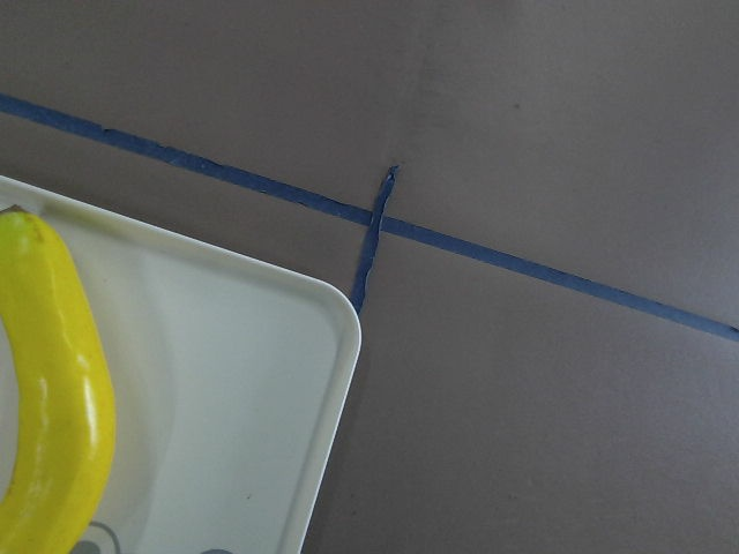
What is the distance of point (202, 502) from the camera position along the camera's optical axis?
293mm

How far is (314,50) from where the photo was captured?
1.128 feet

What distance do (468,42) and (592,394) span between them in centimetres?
25.8

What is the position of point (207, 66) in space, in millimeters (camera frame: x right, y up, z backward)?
(-98, 129, -325)

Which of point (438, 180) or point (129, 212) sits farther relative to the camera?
point (438, 180)

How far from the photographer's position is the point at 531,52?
15.23 inches

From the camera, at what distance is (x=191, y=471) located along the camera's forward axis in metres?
0.294

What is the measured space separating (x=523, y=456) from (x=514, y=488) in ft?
0.069

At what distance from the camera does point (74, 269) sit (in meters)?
0.275

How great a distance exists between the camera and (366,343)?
33.0 cm

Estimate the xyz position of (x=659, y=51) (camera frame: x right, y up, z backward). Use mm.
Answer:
(226, 179, -418)

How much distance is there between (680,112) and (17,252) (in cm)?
45.6

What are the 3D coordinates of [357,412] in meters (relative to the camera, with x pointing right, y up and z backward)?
(-0.008, -0.080, -0.324)

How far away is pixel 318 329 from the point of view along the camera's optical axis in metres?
0.319

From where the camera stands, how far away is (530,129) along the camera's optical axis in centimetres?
37.9

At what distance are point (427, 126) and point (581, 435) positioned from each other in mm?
232

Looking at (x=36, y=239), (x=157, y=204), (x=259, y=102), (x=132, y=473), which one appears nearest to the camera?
(x=36, y=239)

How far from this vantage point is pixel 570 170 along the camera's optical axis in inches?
15.09

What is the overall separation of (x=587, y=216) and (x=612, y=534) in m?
0.218

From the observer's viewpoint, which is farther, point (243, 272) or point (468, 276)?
point (468, 276)

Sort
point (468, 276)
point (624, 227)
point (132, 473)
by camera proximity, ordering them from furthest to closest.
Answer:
1. point (624, 227)
2. point (468, 276)
3. point (132, 473)

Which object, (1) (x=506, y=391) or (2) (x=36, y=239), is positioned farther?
(1) (x=506, y=391)

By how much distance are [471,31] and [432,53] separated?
1.42 inches
